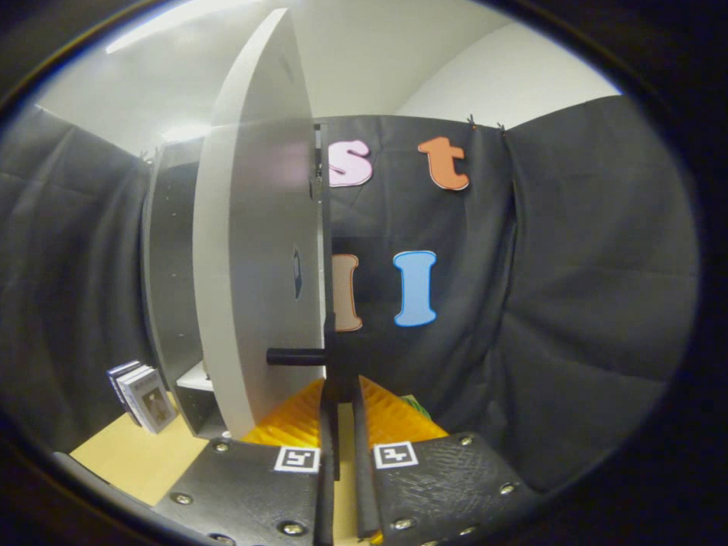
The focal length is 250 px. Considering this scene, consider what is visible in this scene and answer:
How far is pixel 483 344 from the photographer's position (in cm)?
93.0

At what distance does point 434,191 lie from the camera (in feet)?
2.952

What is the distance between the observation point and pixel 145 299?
0.867 m

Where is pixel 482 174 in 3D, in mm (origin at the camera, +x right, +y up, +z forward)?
(483, 449, 856)

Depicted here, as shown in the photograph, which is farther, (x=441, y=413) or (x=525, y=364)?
(x=441, y=413)

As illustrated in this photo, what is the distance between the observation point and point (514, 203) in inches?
33.77

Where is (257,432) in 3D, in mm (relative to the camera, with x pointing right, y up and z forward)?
(-41, -74, 75)

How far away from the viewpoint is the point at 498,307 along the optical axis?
90.1cm

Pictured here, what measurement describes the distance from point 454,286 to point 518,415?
0.713 m

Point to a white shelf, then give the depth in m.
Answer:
[197,376], 0.438 m

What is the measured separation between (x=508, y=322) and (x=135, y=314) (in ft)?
5.435

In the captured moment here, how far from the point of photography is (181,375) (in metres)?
0.424

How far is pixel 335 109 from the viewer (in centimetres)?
193.7

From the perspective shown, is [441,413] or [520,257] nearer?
[520,257]

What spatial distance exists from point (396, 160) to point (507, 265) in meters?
0.643

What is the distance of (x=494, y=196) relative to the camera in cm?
84.9

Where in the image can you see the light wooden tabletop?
(135, 459)

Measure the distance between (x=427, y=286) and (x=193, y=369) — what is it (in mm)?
826
